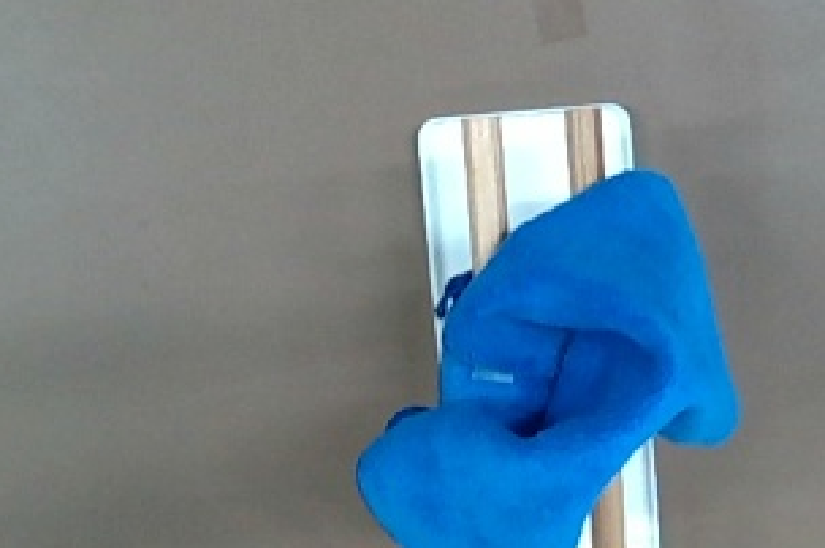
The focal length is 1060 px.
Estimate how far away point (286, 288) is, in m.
0.542
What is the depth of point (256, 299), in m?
0.543
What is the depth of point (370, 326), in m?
0.544
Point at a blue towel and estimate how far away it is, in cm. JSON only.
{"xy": [582, 351], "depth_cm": 37.4}
